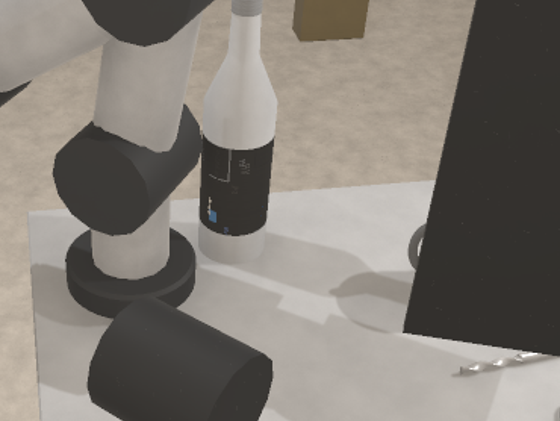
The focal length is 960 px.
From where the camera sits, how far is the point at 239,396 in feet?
1.347

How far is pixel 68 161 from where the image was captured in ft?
2.961

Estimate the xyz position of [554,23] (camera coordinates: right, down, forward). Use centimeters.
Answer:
(17.4, -11.9, 65.3)

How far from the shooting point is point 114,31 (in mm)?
806

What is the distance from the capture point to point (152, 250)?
97.7cm

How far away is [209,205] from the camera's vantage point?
1043mm

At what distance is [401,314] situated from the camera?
1033mm

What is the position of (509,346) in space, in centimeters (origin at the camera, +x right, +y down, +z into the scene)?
(18.5, 11.1, 80.9)

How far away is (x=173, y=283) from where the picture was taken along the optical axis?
3.238 feet

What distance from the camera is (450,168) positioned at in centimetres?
72.2
